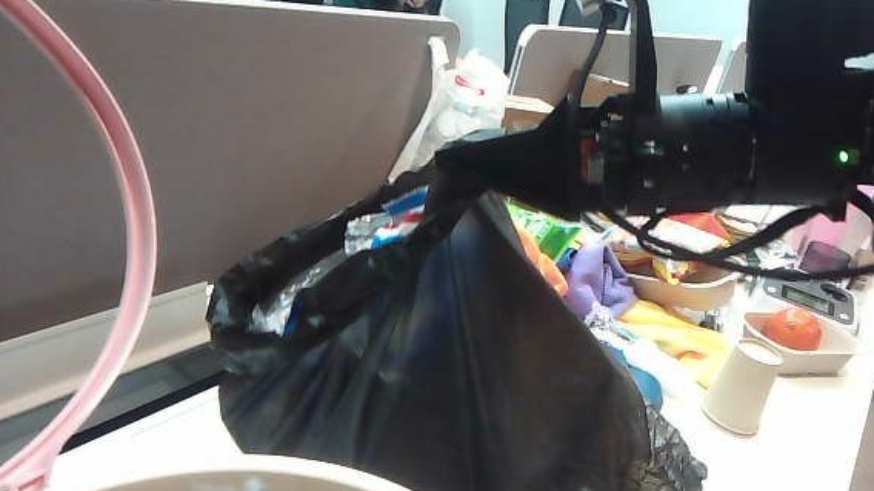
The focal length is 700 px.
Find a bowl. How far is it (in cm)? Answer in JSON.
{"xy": [710, 288], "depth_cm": 98.0}
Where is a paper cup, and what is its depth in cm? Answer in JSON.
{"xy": [737, 396], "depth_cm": 84.6}
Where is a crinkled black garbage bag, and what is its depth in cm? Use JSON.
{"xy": [436, 370], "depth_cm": 39.7}
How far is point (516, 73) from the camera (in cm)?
121.5
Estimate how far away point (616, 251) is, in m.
1.058
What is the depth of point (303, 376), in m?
0.417
